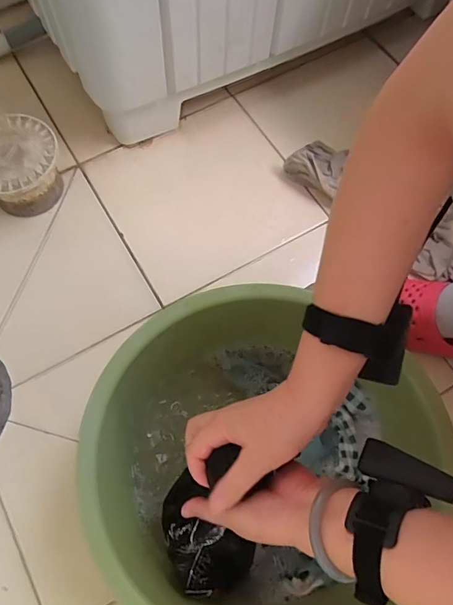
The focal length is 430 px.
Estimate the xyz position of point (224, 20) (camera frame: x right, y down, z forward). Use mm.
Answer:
(-5, -401, 649)

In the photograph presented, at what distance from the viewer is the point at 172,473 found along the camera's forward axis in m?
0.504

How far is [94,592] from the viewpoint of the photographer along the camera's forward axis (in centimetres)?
47.6

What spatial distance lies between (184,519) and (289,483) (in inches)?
4.81

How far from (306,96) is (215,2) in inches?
12.91

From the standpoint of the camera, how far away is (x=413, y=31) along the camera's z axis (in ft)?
2.993

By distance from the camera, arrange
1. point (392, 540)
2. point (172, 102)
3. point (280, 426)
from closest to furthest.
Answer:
point (392, 540) → point (280, 426) → point (172, 102)

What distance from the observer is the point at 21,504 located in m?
0.516

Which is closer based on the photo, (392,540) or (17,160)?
(392,540)

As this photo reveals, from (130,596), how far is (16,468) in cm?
25.3

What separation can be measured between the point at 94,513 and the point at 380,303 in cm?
32.2

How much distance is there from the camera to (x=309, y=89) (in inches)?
35.13

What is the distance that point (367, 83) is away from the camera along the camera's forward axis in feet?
3.023

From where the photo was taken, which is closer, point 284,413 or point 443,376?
point 284,413

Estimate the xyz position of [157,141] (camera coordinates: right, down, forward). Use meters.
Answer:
(-0.120, -0.275, 0.757)

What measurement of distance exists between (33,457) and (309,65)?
2.753 ft

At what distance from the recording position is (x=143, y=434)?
1.704ft

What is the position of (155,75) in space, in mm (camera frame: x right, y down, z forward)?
(-106, -332, 656)

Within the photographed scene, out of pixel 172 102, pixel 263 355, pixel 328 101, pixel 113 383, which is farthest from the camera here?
pixel 328 101

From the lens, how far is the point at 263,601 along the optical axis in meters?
0.444

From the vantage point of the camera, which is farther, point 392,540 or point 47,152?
point 47,152

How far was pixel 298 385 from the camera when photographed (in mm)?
339

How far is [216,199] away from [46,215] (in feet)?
0.932
